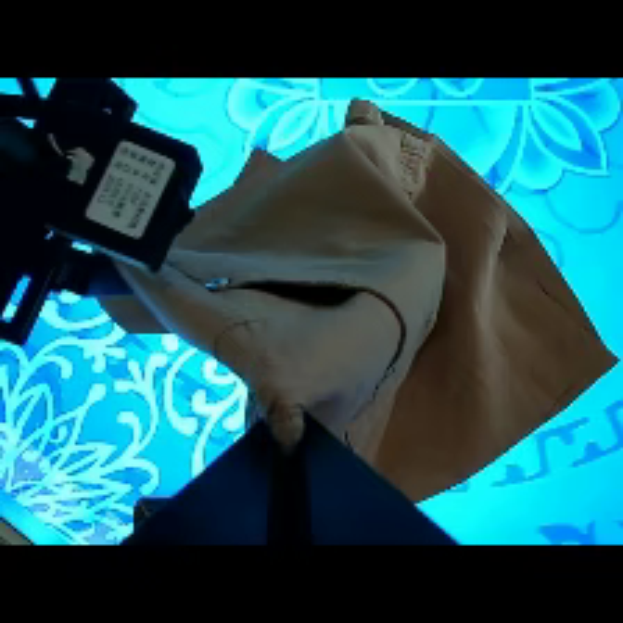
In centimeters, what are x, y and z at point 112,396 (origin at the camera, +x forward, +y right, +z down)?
(49.1, -12.2, 3.9)

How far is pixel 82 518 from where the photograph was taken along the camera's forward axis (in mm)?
492

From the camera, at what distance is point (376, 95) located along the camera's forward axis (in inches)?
19.42

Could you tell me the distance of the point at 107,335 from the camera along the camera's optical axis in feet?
1.605

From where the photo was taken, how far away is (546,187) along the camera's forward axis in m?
0.498

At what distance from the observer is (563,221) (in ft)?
1.637

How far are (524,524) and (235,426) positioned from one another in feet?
0.784

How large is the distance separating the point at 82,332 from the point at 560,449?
0.383 metres

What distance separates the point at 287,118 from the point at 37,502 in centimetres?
35.2

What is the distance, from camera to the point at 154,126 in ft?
1.598

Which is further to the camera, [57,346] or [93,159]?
[57,346]

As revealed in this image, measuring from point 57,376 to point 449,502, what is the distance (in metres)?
0.318

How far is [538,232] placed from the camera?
498 millimetres

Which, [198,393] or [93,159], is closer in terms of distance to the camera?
[93,159]

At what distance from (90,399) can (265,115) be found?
25.6cm

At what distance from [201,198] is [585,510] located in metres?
0.385

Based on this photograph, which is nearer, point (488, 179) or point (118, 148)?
point (118, 148)

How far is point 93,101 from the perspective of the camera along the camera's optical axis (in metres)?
0.236

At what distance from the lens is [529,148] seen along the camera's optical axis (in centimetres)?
49.8

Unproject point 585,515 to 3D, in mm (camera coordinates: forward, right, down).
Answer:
(502, 247, 133)

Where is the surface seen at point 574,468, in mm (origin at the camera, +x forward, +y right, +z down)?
(502, 238, 96)
